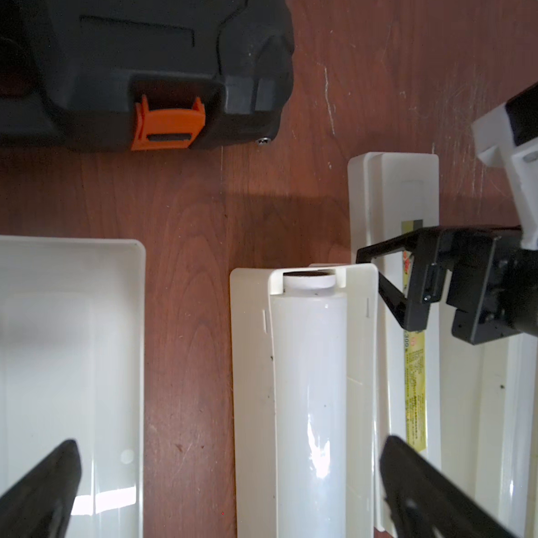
how to center the jaws on the orange latch? left or right, up or down, how much
A) right: 3.2 cm, down: 8.0 cm
B) left: 3.2 cm, down: 8.0 cm
C) left: 3.2 cm, up: 8.0 cm
D) right: 3.2 cm, up: 8.0 cm
Answer: C
I need to know whether the roll is less than 25 cm from the hand's fingertips.
A) No
B) Yes
Answer: B
Would the hand remain short of the orange latch following a 8 cm forward move along its axis?
A) Yes
B) No
Answer: A
